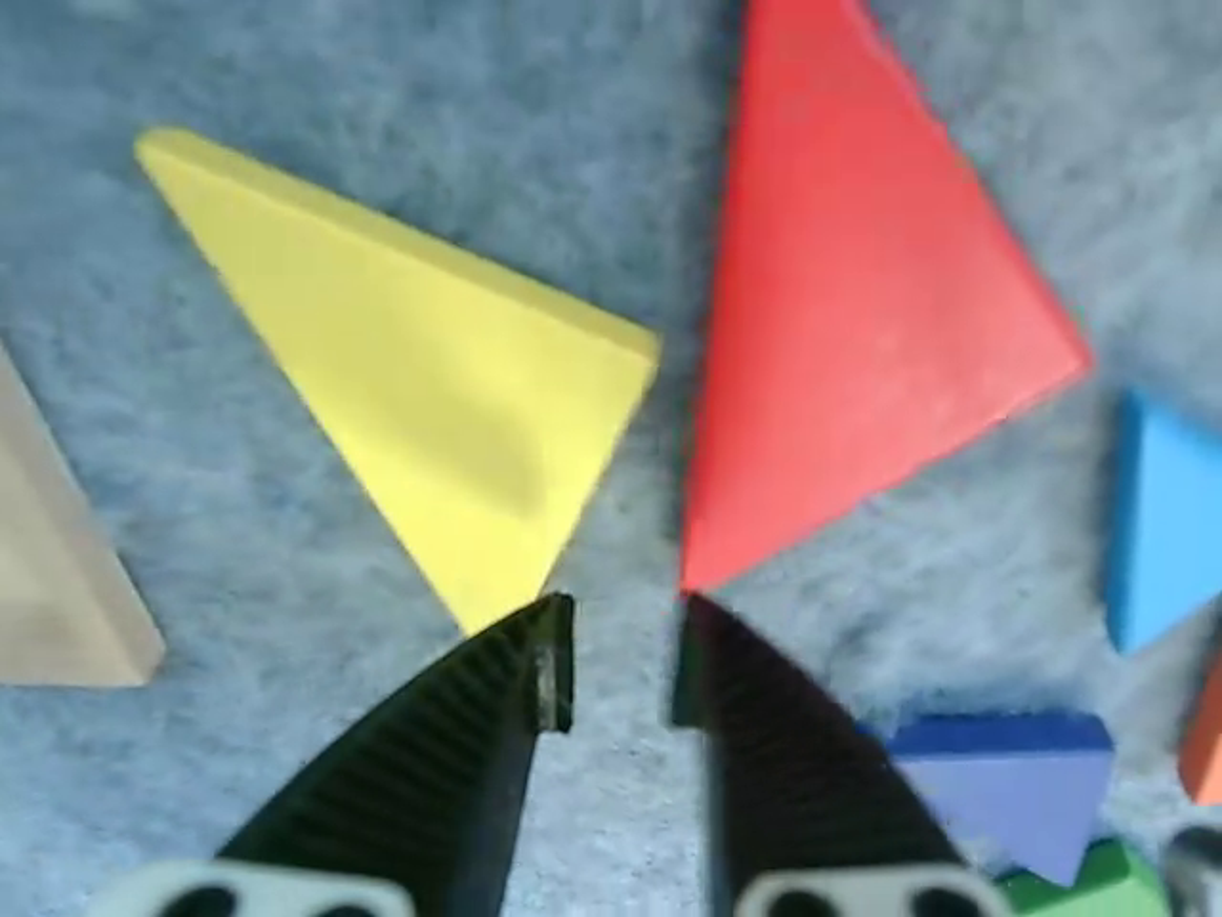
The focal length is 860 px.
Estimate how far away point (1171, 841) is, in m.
0.177
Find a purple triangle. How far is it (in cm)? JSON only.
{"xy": [1016, 782], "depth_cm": 15.6}
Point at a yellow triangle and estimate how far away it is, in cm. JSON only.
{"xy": [478, 392], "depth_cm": 12.2}
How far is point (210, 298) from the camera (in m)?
0.126
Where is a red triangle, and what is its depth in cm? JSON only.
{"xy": [888, 323], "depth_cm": 10.8}
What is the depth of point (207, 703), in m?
0.181
